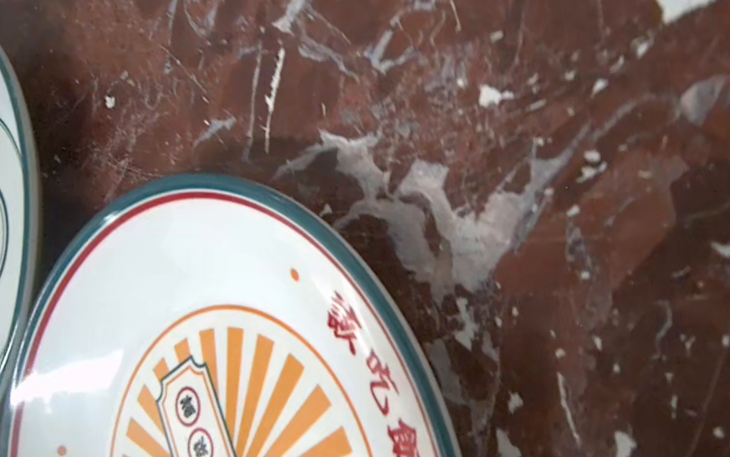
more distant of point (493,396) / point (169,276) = point (169,276)
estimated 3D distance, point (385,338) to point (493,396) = 3.3 cm
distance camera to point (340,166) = 18.0 cm
